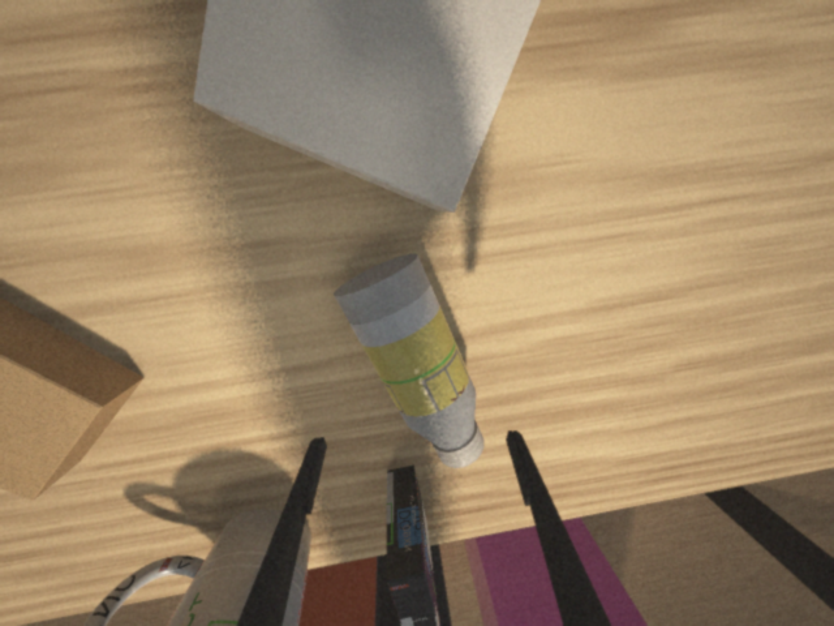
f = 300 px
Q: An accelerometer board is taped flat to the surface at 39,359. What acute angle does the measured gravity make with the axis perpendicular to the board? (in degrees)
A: 90 deg.
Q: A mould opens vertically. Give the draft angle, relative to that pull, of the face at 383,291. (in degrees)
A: 83 deg.
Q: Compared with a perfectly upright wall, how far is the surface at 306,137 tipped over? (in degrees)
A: 89 deg.
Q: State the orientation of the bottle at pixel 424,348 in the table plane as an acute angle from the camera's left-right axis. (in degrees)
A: 67 deg.
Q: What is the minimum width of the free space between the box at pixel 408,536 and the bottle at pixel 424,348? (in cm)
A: 3.2cm.
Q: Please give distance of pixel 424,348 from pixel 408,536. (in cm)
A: 11.5cm.
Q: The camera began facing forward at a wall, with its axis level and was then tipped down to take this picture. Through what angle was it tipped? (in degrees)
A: 70 deg.
